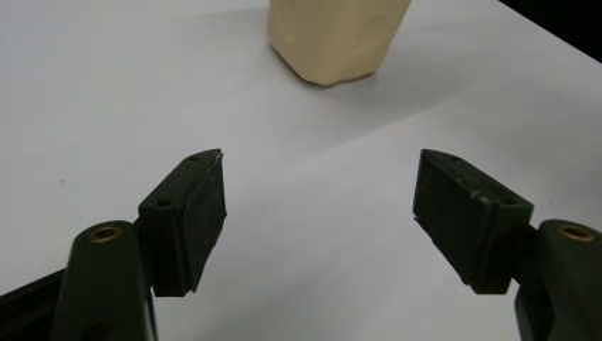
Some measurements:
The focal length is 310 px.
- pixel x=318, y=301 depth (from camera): 0.15 m
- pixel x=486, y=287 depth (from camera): 0.08 m
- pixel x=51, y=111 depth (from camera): 0.18 m
